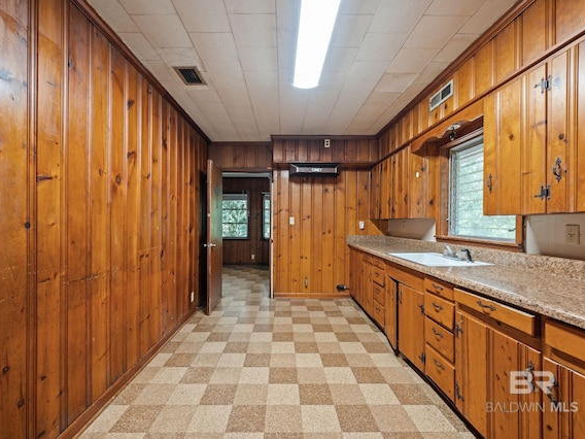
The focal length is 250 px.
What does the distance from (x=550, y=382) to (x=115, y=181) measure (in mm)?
2619

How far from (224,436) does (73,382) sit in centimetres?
93

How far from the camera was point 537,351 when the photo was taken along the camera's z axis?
1.14m

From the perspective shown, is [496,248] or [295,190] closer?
[496,248]

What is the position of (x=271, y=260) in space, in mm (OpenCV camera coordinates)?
(-365, 680, 4184)

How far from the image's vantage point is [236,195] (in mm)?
7152

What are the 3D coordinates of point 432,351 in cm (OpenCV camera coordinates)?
(102, 98, 190)

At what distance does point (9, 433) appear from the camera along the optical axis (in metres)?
1.06

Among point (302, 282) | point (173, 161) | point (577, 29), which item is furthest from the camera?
point (302, 282)

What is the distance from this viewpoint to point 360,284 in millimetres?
3621

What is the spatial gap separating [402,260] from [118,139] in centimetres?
251

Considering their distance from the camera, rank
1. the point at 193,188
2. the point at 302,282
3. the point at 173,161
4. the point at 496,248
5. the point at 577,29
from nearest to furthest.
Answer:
the point at 577,29, the point at 496,248, the point at 173,161, the point at 193,188, the point at 302,282

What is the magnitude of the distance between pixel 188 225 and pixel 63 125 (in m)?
1.99

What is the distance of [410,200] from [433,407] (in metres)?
2.02

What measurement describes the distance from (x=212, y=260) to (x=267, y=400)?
210 cm

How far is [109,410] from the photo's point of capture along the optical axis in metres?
1.64

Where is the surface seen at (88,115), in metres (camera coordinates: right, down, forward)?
(-1.28, -0.64, 1.51)

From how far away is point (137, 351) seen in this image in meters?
2.05

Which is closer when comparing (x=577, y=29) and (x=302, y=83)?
(x=577, y=29)

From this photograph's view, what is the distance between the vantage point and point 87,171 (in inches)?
59.1

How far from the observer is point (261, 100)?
9.06 ft

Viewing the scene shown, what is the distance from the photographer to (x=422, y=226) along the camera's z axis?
3230 mm

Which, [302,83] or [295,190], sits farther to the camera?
[295,190]
